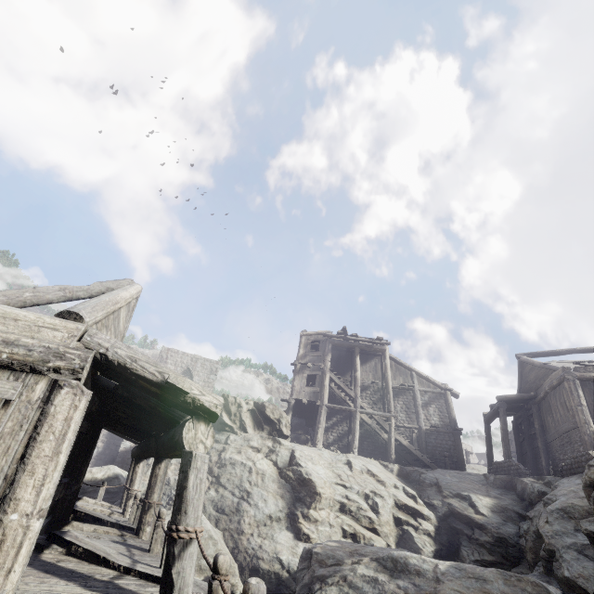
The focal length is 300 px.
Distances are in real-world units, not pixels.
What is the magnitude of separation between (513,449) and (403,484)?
39.9 meters

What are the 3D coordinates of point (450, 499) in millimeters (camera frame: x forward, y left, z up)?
(14305, -7398, -9767)

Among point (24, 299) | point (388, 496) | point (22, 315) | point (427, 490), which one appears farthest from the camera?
point (427, 490)

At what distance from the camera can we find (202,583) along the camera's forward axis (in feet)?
15.7

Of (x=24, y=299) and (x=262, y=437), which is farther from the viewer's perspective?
(x=262, y=437)

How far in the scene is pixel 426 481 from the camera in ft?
52.6

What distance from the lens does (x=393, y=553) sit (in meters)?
6.77

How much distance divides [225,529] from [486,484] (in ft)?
43.0

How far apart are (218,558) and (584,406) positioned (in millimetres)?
19588

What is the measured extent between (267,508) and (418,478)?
913 cm

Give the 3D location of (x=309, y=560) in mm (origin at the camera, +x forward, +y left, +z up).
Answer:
(7559, -319, -6696)

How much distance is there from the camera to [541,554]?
352 inches

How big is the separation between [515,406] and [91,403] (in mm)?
26066

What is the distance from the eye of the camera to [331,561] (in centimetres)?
718

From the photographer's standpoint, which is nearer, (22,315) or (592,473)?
(22,315)

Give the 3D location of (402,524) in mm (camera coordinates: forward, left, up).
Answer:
(13445, -4769, -10315)

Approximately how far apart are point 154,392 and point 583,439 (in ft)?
64.3

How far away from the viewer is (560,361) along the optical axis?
60.3 ft

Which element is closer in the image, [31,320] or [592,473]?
[31,320]

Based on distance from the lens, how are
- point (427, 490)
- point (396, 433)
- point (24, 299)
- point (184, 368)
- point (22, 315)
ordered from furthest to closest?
point (184, 368) → point (396, 433) → point (427, 490) → point (24, 299) → point (22, 315)

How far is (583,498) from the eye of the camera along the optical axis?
30.7 feet

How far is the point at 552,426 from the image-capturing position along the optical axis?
17.6 m

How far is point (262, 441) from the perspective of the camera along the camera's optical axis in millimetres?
15047
